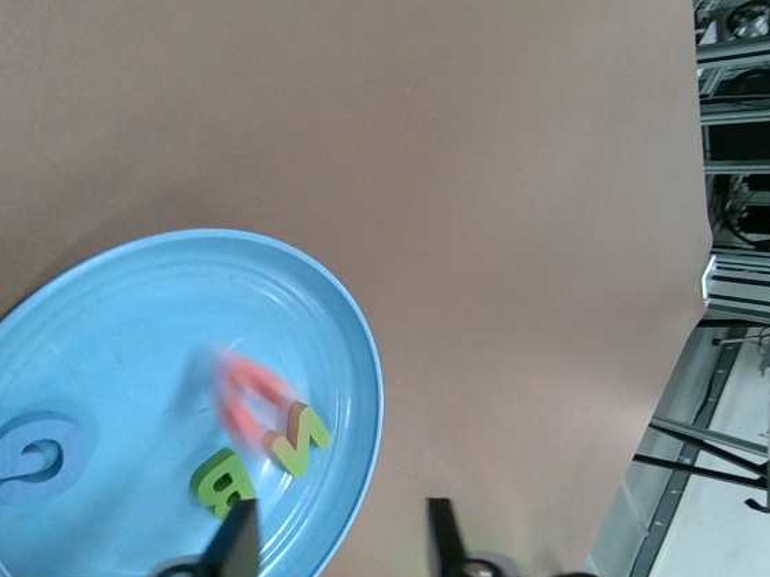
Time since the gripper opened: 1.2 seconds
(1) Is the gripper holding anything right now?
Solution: No, its fingers are apart and there is nothing held between them.
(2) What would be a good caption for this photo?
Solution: Colorful letters scattered on a round blue plate, seen from a robot gripper above a brown surface.
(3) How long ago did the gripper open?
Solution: The gripper opened 1.2 seconds ago.
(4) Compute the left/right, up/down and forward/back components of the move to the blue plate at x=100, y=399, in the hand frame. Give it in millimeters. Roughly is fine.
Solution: 96 mm to the left, 28 mm up, 46 mm forward
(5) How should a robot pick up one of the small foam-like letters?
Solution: Grip it gently by its sides so that it doesn't get squashed or slip away.
